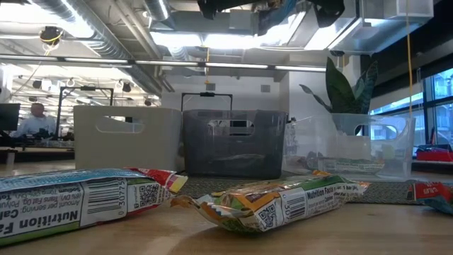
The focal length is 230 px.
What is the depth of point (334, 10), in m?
0.282
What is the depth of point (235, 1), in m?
0.238
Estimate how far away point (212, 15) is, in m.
0.283
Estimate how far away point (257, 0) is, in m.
0.241
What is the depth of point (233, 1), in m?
0.239
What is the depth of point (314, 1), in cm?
31.3
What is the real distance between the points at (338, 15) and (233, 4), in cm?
14.0
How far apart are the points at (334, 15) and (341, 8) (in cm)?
1.1
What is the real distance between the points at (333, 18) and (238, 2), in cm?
13.5
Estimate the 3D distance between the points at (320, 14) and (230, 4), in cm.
14.1
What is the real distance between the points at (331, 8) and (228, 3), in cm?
15.4
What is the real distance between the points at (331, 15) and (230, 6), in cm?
13.1
